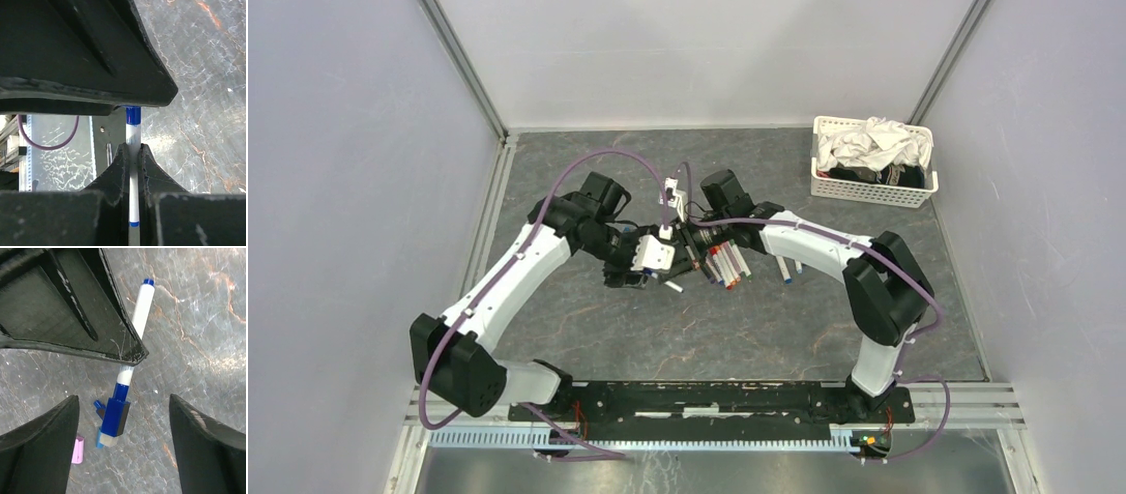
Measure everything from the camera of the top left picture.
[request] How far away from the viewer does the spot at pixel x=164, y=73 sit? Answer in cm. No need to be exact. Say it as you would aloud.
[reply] Eleven centimetres.
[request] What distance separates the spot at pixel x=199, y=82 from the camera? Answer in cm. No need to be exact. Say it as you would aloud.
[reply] Twenty-nine centimetres.
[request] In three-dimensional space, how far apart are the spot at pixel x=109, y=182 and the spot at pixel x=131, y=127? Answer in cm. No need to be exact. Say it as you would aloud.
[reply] Six centimetres.
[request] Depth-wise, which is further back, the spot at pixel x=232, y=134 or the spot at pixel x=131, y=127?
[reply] The spot at pixel x=232, y=134.
